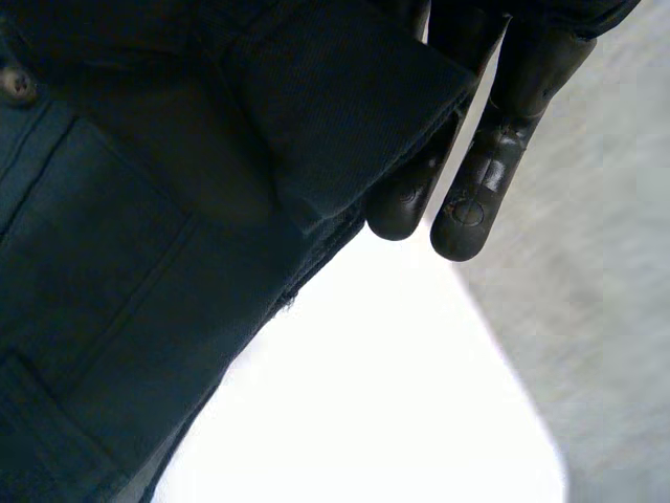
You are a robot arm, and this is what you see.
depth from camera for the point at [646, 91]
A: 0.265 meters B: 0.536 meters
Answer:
B
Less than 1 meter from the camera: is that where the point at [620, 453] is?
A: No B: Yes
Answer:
B
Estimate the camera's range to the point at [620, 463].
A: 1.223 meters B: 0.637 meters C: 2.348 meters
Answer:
B
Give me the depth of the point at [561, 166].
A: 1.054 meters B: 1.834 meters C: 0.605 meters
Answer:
C
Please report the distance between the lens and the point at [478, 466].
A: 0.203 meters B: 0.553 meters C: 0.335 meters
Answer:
B
